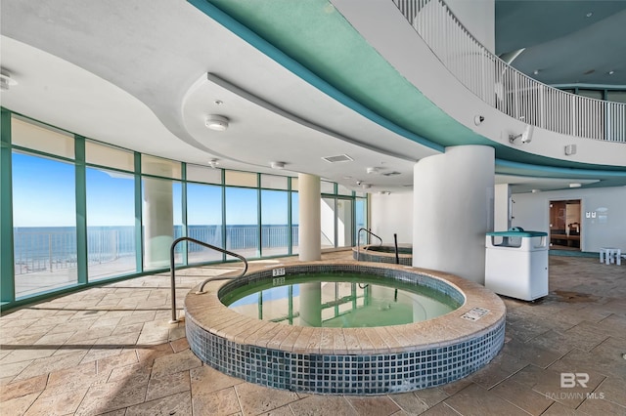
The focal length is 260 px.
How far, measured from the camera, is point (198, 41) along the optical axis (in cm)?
177

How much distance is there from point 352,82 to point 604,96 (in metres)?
10.1

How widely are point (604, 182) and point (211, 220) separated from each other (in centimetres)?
1147

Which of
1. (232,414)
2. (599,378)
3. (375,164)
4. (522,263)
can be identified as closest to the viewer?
(232,414)

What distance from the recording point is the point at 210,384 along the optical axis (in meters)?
1.99

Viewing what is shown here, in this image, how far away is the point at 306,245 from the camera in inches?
269

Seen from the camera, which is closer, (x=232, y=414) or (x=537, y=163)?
(x=232, y=414)

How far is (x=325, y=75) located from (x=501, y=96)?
4.23 meters

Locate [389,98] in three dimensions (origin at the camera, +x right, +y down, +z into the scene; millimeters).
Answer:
(821, -1177, 2732)

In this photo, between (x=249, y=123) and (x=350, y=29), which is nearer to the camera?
(x=350, y=29)

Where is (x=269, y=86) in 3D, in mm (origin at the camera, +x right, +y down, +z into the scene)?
(-394, -1102, 2311)

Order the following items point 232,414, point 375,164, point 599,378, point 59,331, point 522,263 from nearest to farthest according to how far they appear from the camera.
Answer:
1. point 232,414
2. point 599,378
3. point 59,331
4. point 522,263
5. point 375,164

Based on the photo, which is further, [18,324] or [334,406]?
[18,324]

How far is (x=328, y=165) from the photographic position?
17.4ft

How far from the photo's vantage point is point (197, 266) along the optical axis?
692cm

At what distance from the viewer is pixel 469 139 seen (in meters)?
4.08

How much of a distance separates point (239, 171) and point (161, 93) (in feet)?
17.7

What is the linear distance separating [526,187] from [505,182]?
5.37 ft

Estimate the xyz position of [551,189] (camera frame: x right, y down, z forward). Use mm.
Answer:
(8364, -635, 8969)

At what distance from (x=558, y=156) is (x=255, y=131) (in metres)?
6.08

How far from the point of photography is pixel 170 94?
2.61m

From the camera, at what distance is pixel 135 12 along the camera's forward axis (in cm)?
153

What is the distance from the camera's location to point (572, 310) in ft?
11.5
